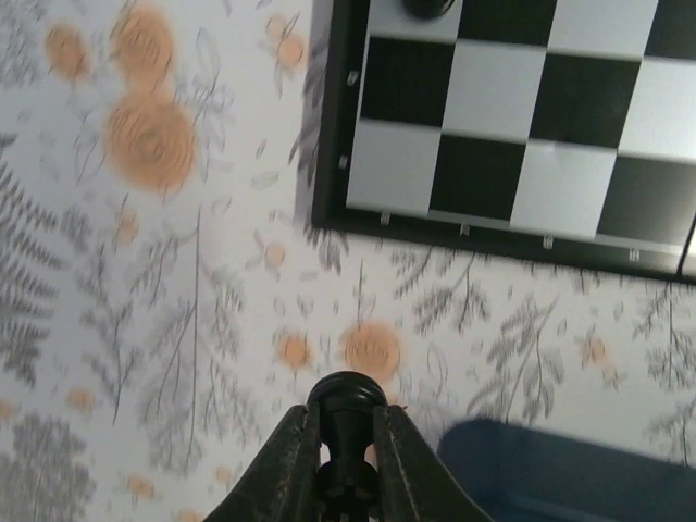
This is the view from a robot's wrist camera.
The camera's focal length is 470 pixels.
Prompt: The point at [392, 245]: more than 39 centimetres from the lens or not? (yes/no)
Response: no

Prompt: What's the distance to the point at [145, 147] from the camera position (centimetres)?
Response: approx. 21.7 centimetres

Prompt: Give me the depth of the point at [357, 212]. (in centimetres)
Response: approx. 19.2 centimetres

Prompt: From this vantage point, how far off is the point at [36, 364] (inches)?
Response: approx. 10.2 inches

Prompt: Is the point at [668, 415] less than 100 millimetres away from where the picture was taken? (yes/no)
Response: no

